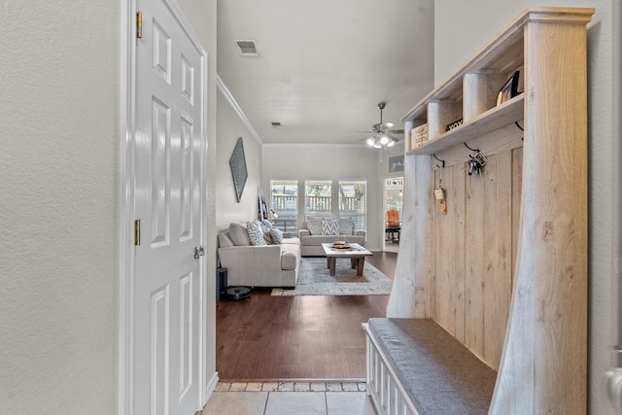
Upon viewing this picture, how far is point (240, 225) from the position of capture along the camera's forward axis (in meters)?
4.81

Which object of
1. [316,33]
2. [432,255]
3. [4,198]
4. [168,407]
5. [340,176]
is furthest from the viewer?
[340,176]

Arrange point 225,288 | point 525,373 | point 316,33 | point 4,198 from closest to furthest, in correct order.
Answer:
point 4,198 → point 525,373 → point 316,33 → point 225,288

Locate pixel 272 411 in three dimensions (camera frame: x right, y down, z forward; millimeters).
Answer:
(-220, 1168, 1885)

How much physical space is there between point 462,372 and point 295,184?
24.9 feet

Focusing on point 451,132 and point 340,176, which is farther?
point 340,176

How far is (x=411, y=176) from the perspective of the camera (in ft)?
6.86

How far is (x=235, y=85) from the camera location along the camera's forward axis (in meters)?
4.57

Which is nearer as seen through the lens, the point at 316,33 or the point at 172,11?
the point at 172,11

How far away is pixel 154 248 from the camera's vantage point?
1.35 meters

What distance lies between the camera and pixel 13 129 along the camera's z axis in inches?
28.5

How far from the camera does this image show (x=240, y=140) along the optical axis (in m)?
5.80

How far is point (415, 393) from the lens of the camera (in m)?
1.24

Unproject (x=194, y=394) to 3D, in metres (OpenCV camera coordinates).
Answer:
(-0.64, 1.03, 1.82)

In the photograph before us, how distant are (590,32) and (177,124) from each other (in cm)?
161

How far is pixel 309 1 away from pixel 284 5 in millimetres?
216

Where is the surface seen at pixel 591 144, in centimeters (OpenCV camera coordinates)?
(85, -19, 100)

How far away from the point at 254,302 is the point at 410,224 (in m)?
2.52

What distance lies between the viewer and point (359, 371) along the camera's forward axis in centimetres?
231

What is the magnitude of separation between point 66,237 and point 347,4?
2750 mm

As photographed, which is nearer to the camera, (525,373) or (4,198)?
(4,198)

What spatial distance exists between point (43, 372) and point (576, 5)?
73.6 inches

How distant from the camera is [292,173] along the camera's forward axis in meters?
8.75
